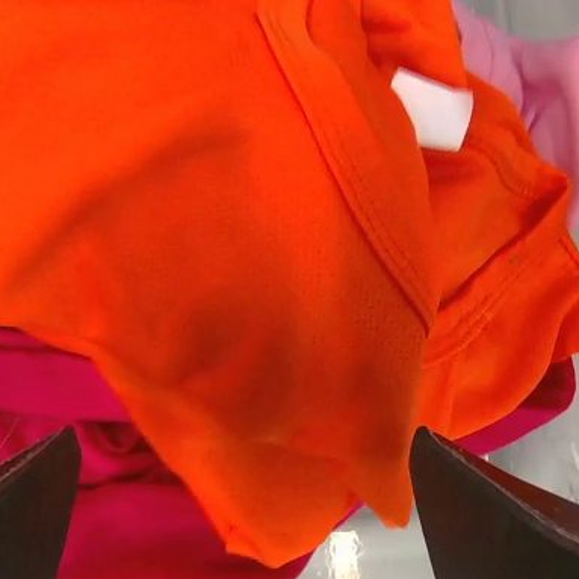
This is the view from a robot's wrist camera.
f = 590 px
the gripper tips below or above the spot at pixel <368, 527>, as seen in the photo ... Above.
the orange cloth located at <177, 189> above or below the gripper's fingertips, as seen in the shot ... Above.
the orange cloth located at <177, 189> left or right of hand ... Left.
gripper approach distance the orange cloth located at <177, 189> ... 5.2 cm.
